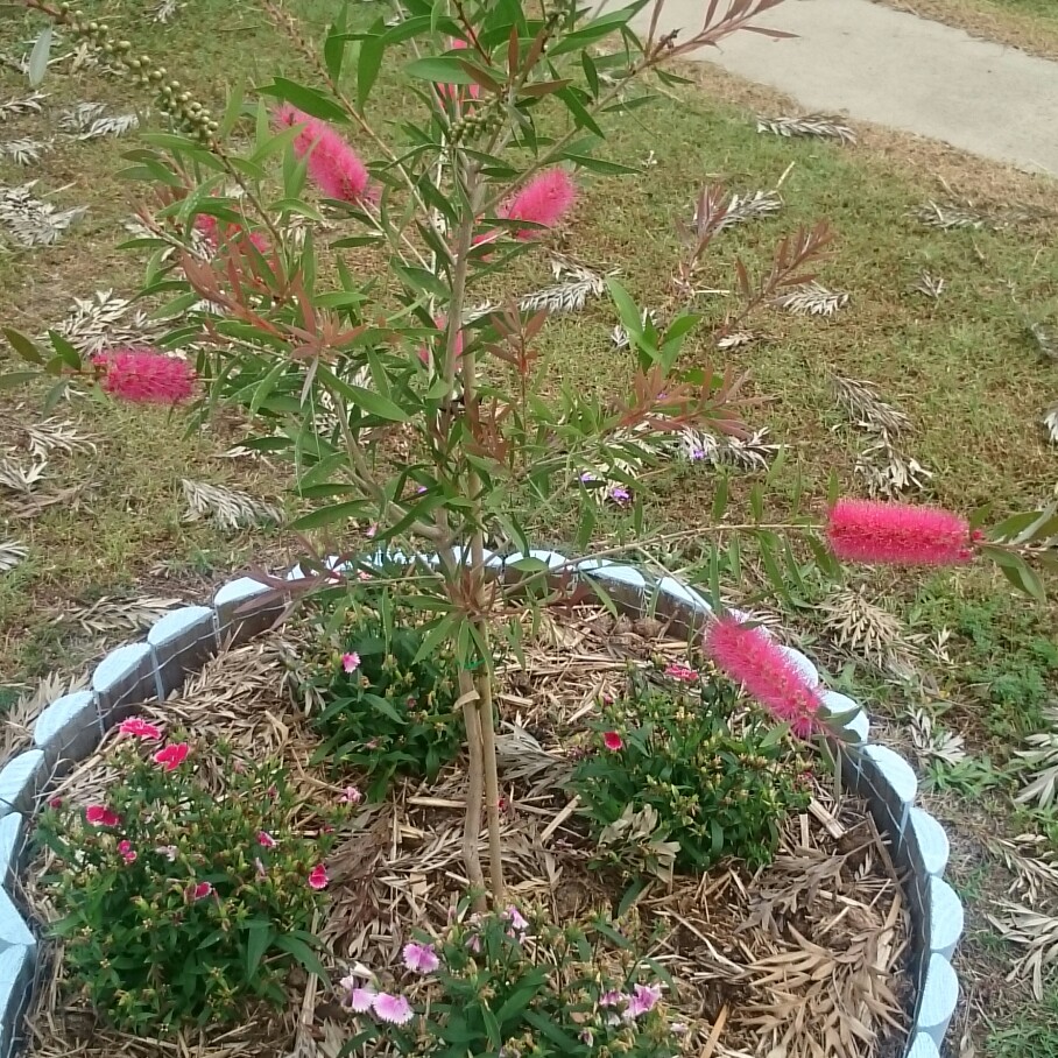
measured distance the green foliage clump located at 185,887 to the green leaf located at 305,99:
0.7 m.
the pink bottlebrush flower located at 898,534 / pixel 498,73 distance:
0.4 m.
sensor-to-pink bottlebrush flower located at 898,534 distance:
1.1 m.
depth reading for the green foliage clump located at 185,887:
1.4 m.
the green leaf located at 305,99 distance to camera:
1.1 m.
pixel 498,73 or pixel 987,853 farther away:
Pixel 987,853.
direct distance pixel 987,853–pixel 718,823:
0.4 m.
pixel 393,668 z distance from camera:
1.7 m.
